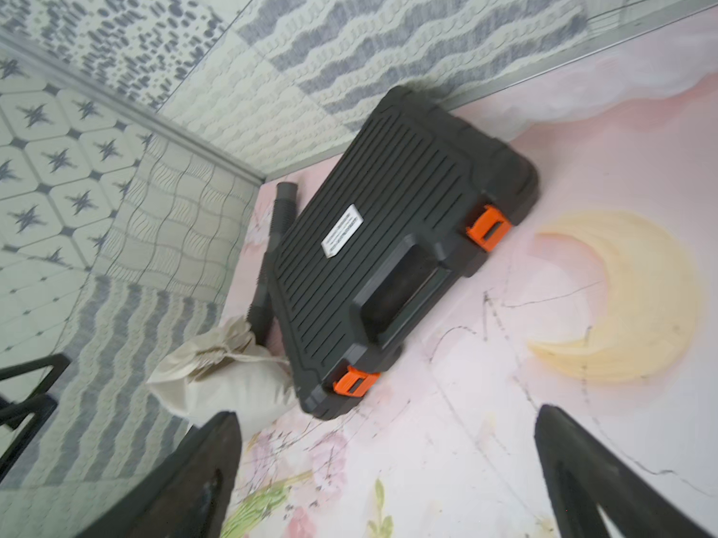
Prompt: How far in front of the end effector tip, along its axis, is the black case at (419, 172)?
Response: 12.4 inches

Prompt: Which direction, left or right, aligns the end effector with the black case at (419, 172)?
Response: Right

